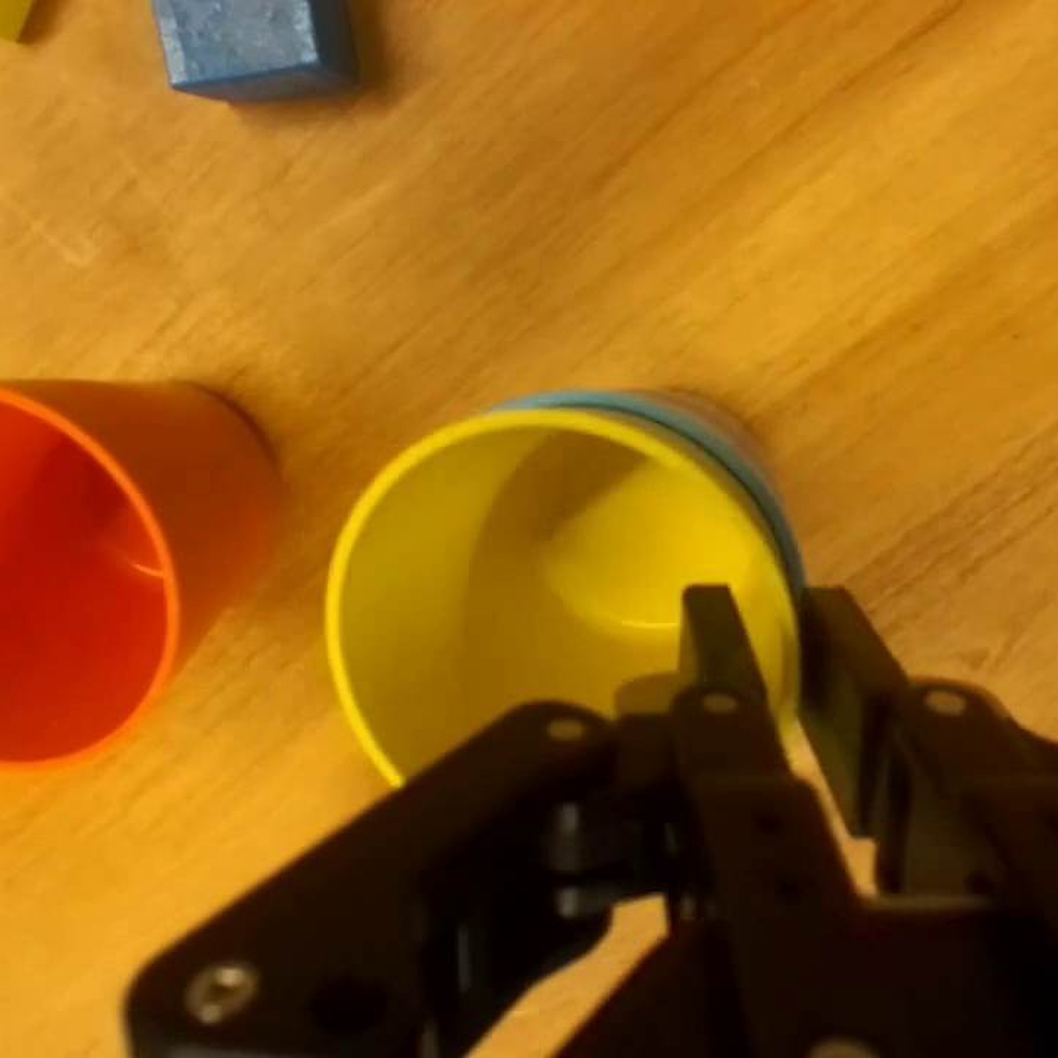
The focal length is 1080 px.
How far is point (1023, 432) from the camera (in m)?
0.258
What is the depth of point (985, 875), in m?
0.097
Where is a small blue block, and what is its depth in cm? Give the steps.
Position in the image: (252, 49)
Opposite edges: (163, 50), (354, 50)
Apparent span = 354 - 163 = 191 px
True span ~ 4.0 cm
Depth = focal length * true span / apparent span = 1080 * 4.0 / 191 = 22.6 cm
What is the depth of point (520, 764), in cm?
11.3
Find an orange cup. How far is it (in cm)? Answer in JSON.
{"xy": [37, 516], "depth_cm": 27.4}
